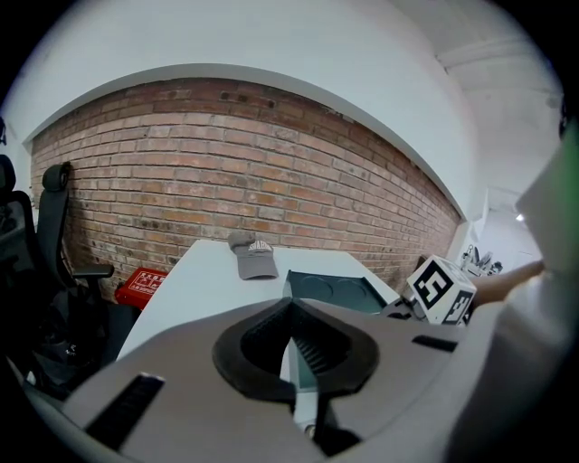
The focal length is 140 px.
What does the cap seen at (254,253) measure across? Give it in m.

0.123m

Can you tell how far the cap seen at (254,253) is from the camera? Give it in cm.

42.4cm

